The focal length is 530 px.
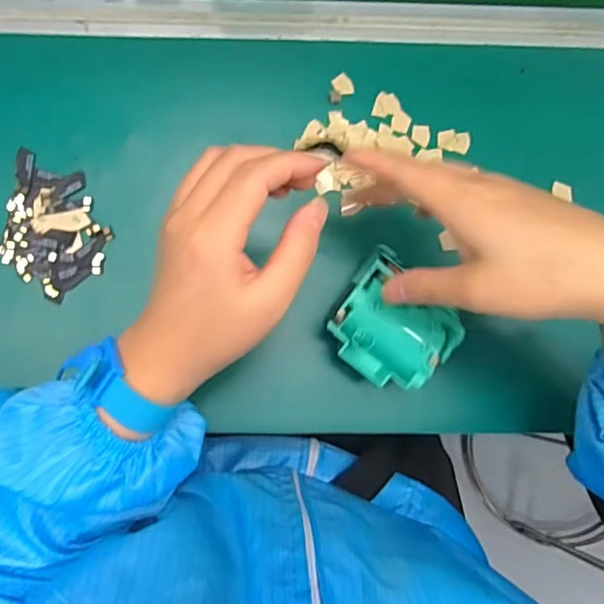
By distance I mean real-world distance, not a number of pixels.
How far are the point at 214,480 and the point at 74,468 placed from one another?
0.100m

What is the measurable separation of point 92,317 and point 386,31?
32.4cm

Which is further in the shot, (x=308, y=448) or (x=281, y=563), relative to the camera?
(x=308, y=448)

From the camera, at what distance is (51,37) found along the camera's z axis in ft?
1.228

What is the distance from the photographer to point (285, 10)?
0.412m

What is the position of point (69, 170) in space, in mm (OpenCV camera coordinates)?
(-176, -99, 370)

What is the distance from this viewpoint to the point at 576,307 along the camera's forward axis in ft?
0.898

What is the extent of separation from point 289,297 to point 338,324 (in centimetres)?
9.3

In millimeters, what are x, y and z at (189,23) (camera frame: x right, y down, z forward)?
(-91, -225, 401)

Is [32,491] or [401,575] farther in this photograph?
[401,575]

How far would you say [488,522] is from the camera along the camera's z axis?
1124mm

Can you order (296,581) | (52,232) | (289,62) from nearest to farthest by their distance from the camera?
1. (296,581)
2. (52,232)
3. (289,62)

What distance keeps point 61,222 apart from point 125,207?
4.8 centimetres

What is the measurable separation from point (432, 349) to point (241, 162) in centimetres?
18.7

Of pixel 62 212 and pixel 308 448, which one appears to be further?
pixel 308 448

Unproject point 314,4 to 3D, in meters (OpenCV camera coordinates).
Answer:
(0.008, -0.241, 0.415)

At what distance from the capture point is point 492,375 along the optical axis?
0.456 m

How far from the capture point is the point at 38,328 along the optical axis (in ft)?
1.222

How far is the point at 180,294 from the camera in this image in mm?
258

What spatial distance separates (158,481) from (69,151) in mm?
245

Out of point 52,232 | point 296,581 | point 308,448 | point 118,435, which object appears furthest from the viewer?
point 308,448

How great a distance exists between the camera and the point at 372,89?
418mm

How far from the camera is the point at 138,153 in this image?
0.380 m
